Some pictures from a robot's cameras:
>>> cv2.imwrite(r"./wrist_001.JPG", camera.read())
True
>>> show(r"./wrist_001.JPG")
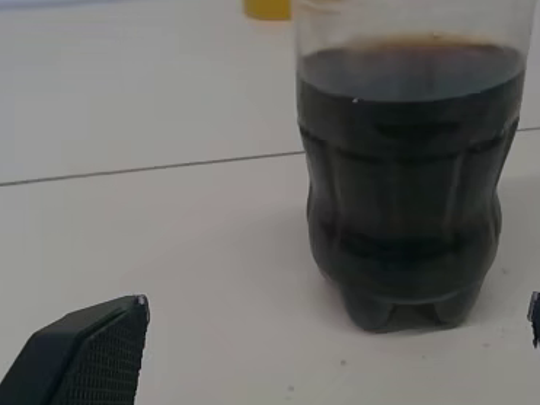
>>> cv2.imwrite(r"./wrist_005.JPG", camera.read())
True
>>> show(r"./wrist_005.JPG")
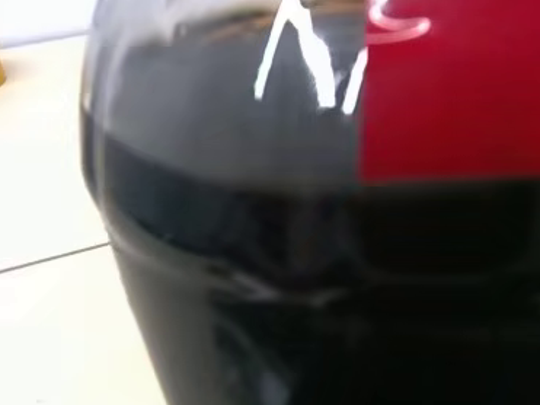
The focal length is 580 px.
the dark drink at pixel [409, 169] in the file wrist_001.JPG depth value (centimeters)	15.7
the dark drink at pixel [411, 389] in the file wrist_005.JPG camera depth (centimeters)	9.0
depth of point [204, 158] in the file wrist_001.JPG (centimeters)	30.9
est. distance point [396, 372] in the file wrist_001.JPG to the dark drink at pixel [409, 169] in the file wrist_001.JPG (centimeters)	6.7
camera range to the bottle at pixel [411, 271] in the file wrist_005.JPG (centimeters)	10.5
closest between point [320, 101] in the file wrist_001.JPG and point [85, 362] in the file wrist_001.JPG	point [85, 362] in the file wrist_001.JPG
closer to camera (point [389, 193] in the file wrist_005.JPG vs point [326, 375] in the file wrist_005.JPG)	point [326, 375] in the file wrist_005.JPG
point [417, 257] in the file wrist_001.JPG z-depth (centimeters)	17.1
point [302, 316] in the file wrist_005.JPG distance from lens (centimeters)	9.9
